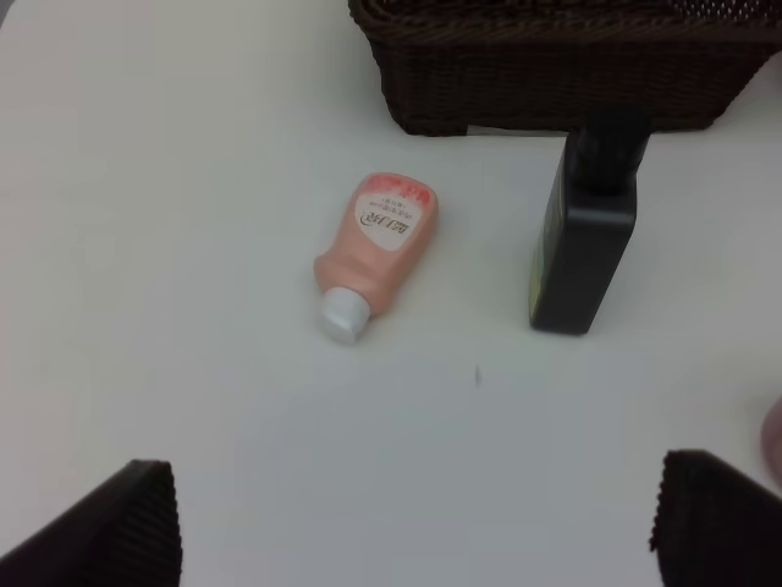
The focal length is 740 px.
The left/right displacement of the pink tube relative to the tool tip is 0.013 metres left.
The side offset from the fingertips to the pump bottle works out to 0.088 metres right.
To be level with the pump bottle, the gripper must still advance 0.236 metres.
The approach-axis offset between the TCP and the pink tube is 0.302 metres.
